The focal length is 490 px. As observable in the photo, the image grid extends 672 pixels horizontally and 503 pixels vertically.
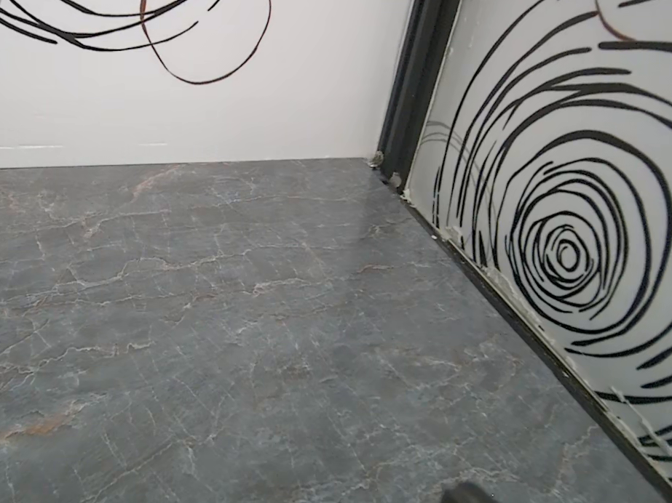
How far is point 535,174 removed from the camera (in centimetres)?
42.5

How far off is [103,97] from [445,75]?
33.3cm

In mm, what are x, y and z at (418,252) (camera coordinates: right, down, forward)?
(58, 0, 408)

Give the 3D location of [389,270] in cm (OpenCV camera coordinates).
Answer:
(3.4, 1.2, 38.2)

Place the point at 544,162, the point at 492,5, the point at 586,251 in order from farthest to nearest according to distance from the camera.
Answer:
the point at 492,5, the point at 544,162, the point at 586,251

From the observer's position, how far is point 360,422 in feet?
0.884

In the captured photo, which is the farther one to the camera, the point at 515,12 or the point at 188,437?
the point at 515,12

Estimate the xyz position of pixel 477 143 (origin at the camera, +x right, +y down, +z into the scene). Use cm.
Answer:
(11.7, -9.0, 48.0)

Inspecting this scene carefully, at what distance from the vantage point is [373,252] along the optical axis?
396 mm

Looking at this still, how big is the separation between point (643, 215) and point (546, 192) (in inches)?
2.76

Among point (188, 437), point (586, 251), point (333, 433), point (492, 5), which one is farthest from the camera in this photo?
point (492, 5)

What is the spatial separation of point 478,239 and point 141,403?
1.110 ft

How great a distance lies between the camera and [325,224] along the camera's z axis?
0.414m

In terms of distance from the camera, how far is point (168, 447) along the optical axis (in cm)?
22.8

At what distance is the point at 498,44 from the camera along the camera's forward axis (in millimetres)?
452

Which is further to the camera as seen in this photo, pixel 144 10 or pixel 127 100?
pixel 127 100

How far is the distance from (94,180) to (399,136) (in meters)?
0.318

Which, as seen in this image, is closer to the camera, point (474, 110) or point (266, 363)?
point (266, 363)

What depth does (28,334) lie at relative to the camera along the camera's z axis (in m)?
0.256

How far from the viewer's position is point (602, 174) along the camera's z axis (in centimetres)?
37.7

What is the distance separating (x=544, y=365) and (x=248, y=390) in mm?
178

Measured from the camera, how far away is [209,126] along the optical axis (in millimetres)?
483
